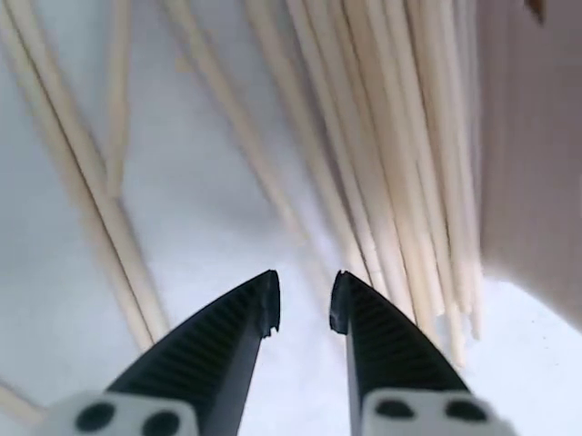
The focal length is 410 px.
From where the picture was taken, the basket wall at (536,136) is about 5.8 inches away.
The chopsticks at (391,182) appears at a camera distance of 5.8 inches.
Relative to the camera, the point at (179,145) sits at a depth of 5.4 inches.
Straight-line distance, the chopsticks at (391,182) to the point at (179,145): 2.9 inches.
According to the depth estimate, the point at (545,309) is 6.7 inches from the camera.
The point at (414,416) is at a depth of 2.8 inches.
